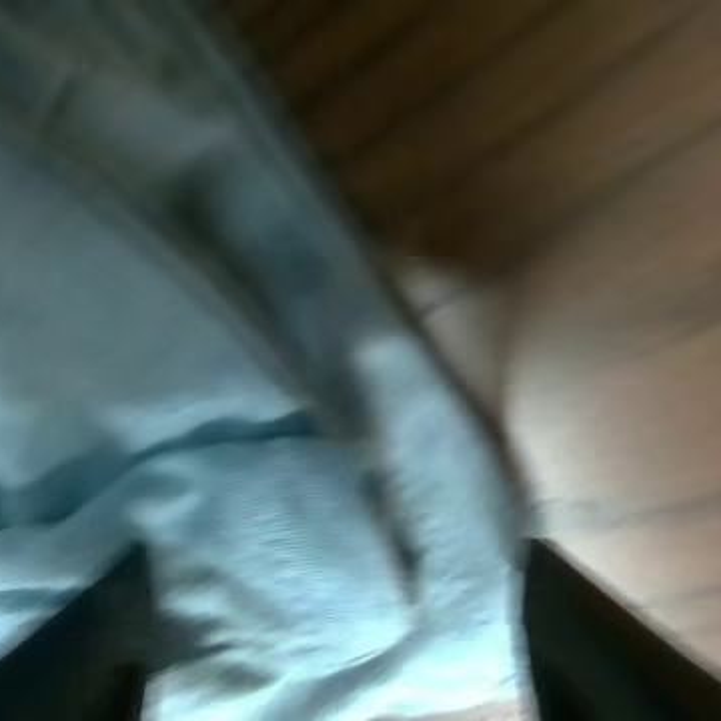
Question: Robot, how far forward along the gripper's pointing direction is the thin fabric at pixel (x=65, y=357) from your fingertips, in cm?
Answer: 0.8 cm

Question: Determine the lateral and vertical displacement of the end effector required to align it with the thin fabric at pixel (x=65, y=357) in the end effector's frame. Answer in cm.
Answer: left by 3.6 cm, then up by 3.5 cm

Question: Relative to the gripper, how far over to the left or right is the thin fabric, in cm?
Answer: left by 3.6 cm

